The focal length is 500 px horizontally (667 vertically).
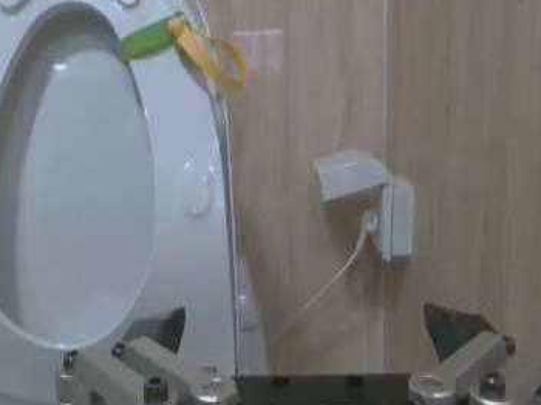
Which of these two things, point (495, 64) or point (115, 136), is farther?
point (115, 136)

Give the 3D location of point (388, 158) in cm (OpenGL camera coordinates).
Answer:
(22.2, 6.4, -92.5)

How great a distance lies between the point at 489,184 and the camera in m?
0.56

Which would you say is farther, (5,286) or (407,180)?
(407,180)

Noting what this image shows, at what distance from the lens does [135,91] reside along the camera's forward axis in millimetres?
632

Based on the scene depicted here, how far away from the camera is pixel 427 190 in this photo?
0.74 m

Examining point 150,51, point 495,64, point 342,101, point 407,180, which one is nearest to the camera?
point 495,64

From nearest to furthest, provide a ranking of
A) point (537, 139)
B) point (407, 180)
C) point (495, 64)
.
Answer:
point (537, 139) < point (495, 64) < point (407, 180)

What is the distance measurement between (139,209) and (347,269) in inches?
18.17

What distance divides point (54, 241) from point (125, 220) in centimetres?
9.1

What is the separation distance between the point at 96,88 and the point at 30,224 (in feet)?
0.50

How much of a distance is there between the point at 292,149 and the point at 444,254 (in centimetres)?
34.6

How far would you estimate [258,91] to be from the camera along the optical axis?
91.9cm

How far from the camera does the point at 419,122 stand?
0.76 meters

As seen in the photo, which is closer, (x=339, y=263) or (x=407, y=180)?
(x=407, y=180)

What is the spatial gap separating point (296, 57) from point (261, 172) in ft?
0.56

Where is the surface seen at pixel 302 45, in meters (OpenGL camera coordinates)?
(0.059, 0.221, -0.914)

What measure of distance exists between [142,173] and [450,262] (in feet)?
1.36

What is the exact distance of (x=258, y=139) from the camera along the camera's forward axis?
929 mm

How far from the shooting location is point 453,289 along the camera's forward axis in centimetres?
65.8

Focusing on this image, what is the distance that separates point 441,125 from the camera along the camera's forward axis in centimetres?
68.4

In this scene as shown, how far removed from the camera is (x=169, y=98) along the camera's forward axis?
58.8 centimetres

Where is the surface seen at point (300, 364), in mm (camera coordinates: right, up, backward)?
(58, -231, -969)
